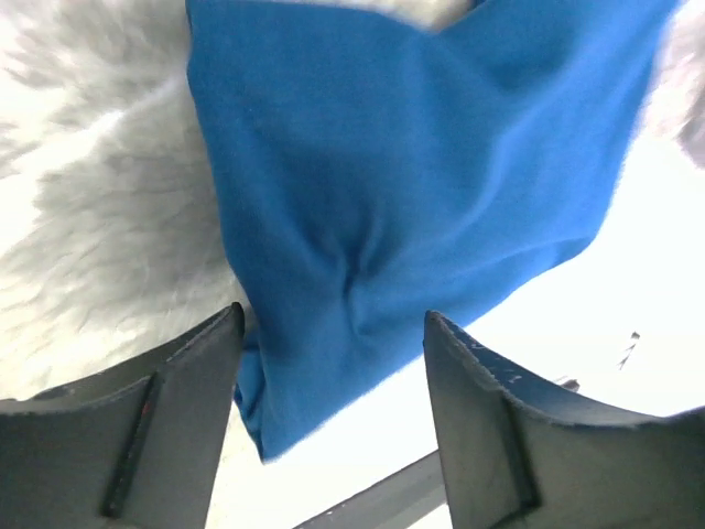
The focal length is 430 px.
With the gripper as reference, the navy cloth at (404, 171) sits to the right.
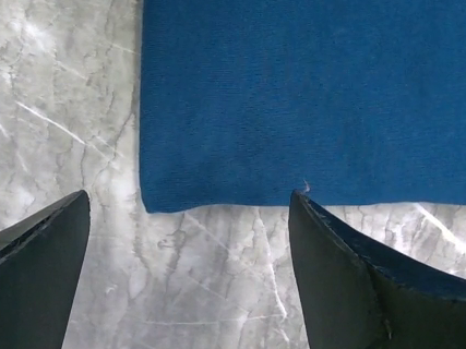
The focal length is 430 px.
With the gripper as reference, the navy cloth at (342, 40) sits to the right.
